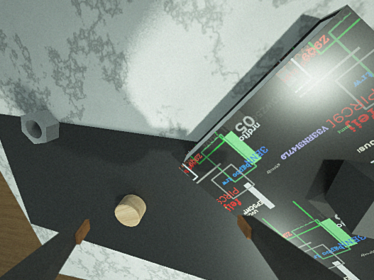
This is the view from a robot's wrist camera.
so is the nut left of the tool tip or what
Answer: yes
Must the jaws be moved left so they line up with the block?
Answer: no
How far does the hand have to reach forward to get level with the nut in centimetres?
Answer: roughly 13.4 centimetres
Approach-axis distance from fingertips to the block, please. Answer in centimetres.
Answer: roughly 0.6 centimetres
